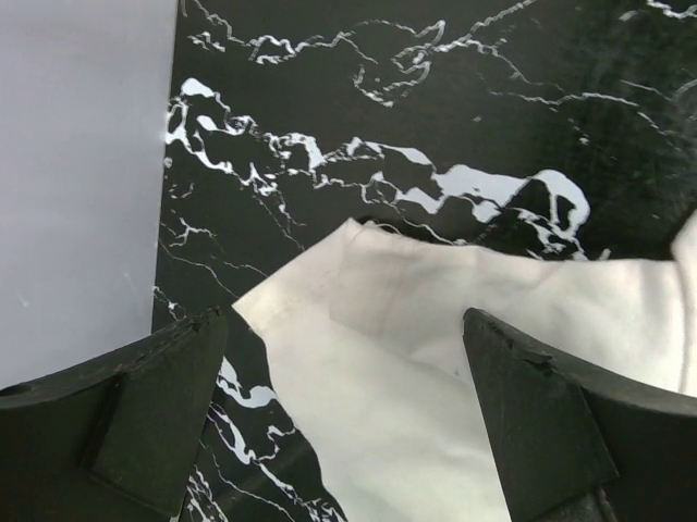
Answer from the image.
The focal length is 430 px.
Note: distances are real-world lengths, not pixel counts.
range the spot at pixel x=85, y=323 to the spot at pixel x=273, y=82:
0.182 meters
the grey wall at x=76, y=163 to the spot at pixel x=562, y=32 dist:
0.218 meters
depth to the spot at pixel x=310, y=77:
0.177 meters
